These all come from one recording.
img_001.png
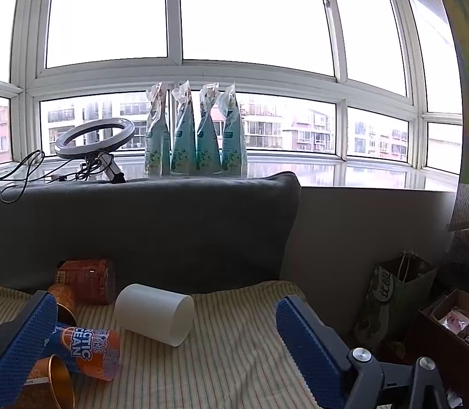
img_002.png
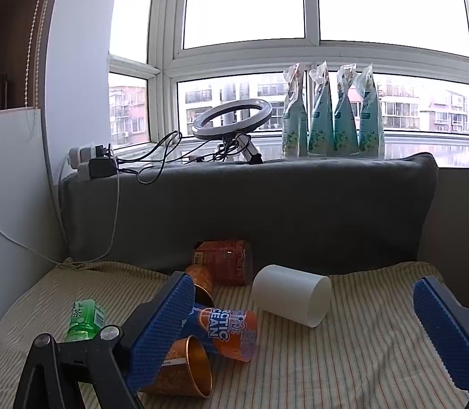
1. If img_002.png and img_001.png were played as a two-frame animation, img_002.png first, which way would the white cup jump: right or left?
left
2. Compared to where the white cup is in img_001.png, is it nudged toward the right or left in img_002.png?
right
